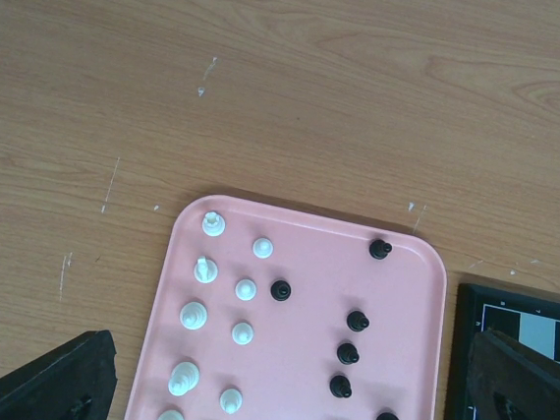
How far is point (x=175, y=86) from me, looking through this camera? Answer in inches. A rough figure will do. About 13 inches.
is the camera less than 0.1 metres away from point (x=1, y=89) No.
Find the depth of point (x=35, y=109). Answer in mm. About 312 millimetres.
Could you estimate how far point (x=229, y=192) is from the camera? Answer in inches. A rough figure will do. About 12 inches.
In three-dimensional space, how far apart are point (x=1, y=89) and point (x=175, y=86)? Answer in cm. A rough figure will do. About 14 centimetres.
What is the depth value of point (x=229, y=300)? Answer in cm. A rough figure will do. About 29 centimetres.
